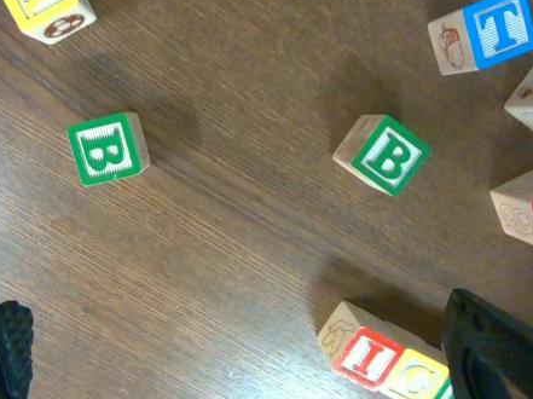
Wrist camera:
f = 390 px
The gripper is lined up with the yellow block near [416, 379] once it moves eleven centimetres to the right and twelve centimetres down.
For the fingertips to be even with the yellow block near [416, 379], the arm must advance seven centimetres.
